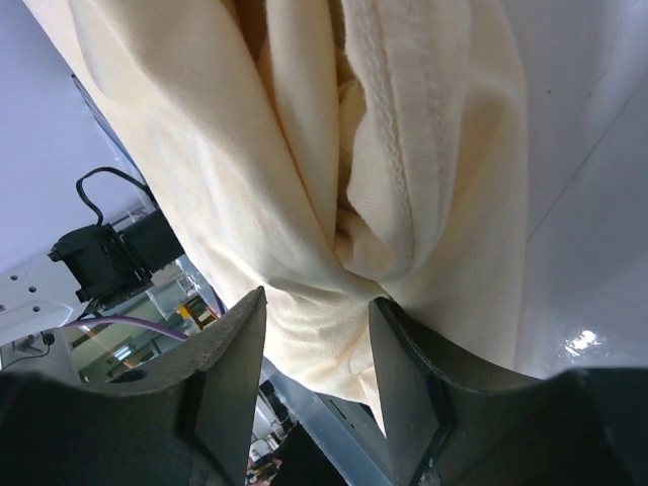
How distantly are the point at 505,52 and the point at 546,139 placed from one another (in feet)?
0.059

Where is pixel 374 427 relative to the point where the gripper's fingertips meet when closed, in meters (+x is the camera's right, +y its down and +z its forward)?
(0.045, 0.130, 0.175)

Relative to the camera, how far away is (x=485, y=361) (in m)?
0.083

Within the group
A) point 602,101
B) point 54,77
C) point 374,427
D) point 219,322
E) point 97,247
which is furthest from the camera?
point 54,77

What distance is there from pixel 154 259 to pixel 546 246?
433 mm

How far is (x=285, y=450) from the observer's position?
998 millimetres

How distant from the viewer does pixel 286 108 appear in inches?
3.74

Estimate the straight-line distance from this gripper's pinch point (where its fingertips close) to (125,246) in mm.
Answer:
357

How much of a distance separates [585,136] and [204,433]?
8.6 centimetres

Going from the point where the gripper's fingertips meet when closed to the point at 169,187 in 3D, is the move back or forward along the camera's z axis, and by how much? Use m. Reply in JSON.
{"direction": "forward", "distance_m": 0.087}

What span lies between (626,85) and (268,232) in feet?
0.296

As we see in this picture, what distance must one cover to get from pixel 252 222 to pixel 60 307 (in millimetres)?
345

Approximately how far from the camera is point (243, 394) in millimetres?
106

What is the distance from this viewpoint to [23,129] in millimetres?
588

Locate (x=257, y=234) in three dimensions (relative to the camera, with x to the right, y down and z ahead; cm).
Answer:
(-2.1, -0.3, 12.7)

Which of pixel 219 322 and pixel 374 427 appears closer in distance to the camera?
pixel 219 322

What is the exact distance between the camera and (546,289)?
0.095 meters

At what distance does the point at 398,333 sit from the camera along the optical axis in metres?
0.101

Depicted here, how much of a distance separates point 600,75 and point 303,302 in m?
0.109

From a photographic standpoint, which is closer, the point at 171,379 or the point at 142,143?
the point at 171,379

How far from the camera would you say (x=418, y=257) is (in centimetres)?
9.4

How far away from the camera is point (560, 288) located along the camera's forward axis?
9.2cm

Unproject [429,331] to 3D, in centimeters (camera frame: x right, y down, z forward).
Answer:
(2.8, 2.3, 10.2)

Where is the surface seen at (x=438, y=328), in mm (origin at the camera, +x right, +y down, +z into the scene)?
(32, 23, 109)

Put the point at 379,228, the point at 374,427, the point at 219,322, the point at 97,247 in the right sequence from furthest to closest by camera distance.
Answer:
the point at 97,247
the point at 374,427
the point at 219,322
the point at 379,228

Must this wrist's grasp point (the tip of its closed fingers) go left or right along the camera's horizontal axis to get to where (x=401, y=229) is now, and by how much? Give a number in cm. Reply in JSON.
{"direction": "right", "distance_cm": 1.9}

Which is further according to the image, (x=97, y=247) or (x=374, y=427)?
(x=97, y=247)
